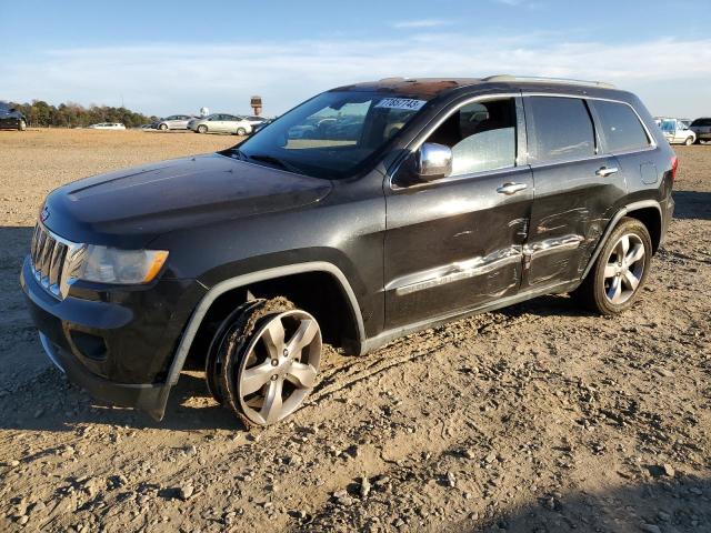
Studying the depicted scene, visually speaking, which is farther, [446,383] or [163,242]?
[446,383]

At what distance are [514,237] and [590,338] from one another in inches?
46.8

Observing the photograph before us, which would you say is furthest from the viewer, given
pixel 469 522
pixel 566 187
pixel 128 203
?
pixel 566 187

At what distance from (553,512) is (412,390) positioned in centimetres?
119

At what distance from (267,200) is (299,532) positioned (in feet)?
5.08

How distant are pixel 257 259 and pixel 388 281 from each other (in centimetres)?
83

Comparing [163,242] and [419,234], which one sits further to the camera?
[419,234]

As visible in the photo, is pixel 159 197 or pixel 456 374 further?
pixel 456 374

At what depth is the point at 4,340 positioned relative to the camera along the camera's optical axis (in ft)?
13.3

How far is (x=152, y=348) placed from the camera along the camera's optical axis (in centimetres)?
270

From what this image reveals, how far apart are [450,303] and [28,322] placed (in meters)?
3.04

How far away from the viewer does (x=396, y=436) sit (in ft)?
10.2

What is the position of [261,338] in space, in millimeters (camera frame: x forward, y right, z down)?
(3004, -476, 363)

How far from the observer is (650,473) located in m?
2.85

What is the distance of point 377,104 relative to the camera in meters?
4.00

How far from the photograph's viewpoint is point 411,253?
340 cm

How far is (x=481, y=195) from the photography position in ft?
12.1

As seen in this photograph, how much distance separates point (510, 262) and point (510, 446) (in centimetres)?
131

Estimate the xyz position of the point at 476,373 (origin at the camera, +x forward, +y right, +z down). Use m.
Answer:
(3.84, 0.78, 0.69)

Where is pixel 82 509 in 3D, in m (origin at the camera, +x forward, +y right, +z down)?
(2.52, -1.16, 1.03)

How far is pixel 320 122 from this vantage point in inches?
167

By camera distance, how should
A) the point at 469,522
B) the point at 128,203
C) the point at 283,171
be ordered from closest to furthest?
the point at 469,522
the point at 128,203
the point at 283,171

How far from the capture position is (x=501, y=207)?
3.78 m
